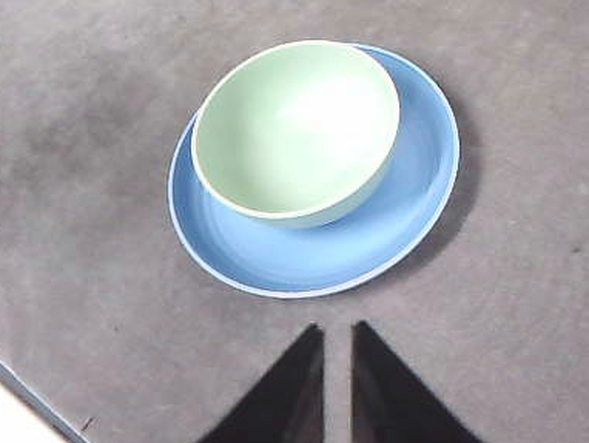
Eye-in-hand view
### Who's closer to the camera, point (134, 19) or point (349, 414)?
Point (349, 414)

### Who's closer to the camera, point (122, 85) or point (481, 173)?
Point (481, 173)

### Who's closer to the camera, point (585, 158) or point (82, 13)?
Point (585, 158)

